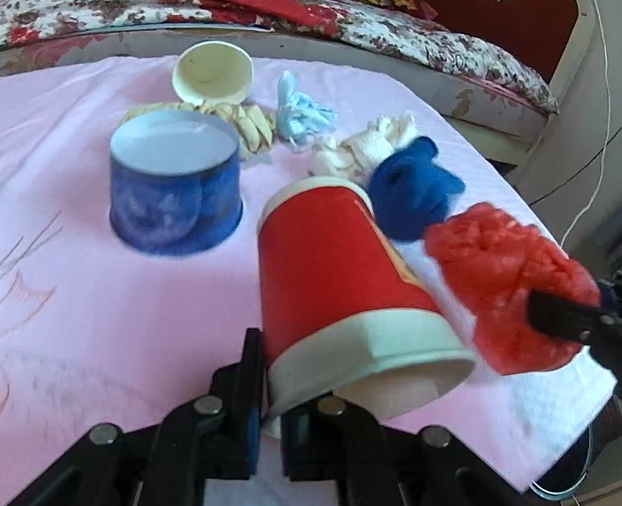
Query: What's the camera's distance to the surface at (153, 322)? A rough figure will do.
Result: Approximately 143 mm
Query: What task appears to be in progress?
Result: A gripper appears to be handling a red and white paper cup.
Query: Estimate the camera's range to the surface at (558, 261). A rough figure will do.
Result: Approximately 130 mm
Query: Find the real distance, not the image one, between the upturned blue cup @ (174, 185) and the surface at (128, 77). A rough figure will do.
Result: Approximately 283 mm
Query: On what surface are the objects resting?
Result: The objects are resting on a surface covered with a light pink cloth.
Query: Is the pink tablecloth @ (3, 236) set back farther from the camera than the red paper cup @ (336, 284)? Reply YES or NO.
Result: YES
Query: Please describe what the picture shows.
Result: Black grippers are at work over a pink cloth holding a red and white paper cup, a blue round container, a pale cup and several crumpled bags or cloths in blue, white, cream and red.
